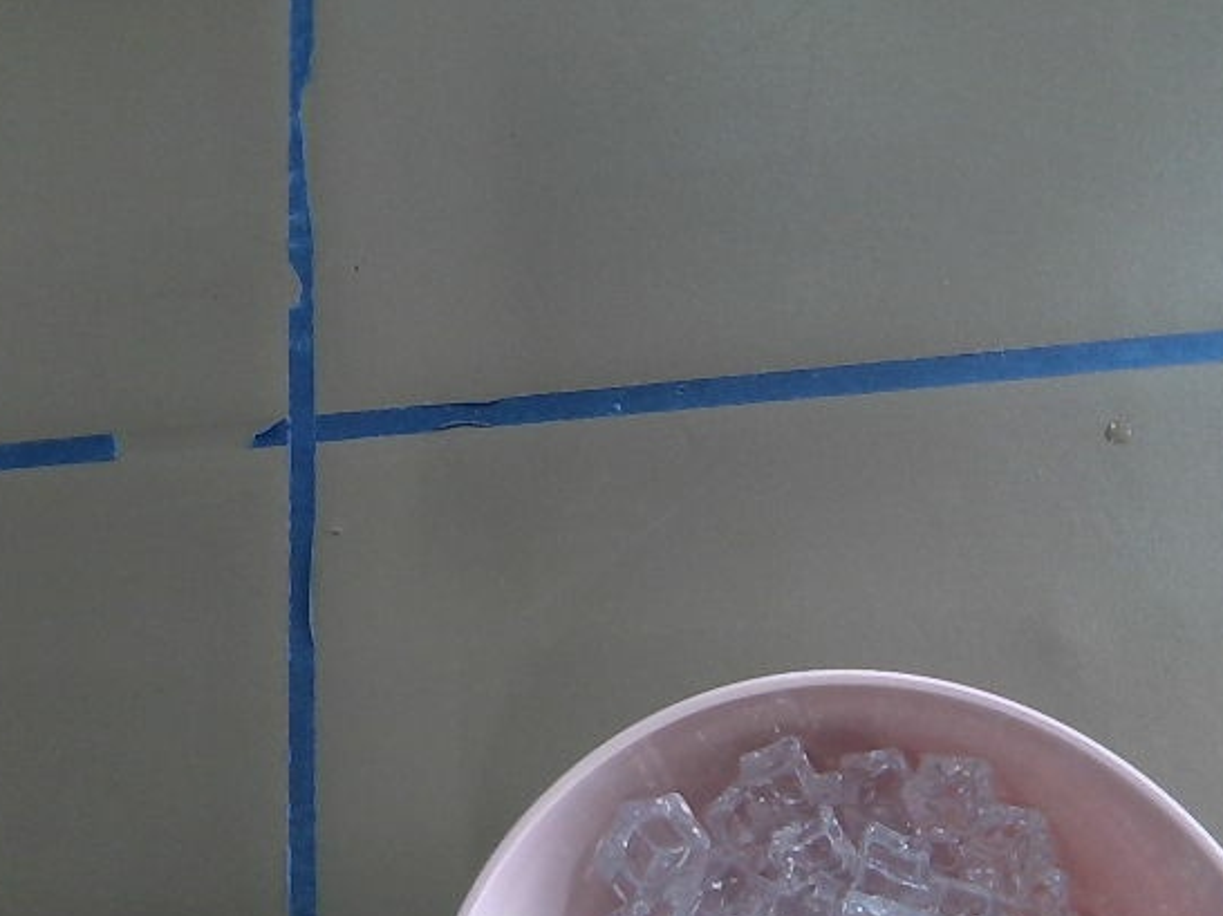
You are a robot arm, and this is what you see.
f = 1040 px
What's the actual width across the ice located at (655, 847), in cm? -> 3.1 cm
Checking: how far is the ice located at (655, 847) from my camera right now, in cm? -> 29.3 cm
